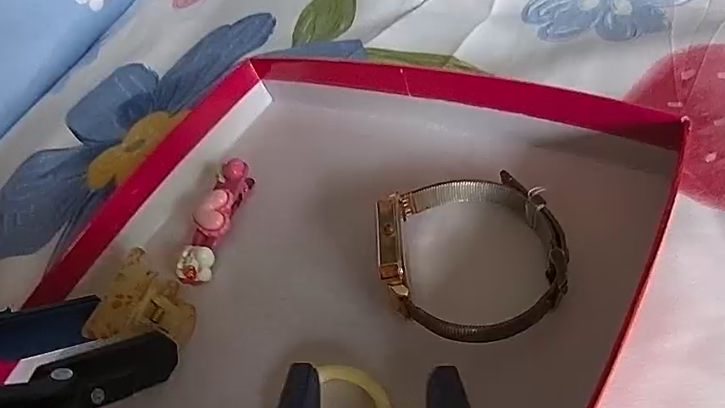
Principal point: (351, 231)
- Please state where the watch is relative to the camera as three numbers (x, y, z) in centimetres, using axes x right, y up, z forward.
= (3.6, -0.4, 16.7)
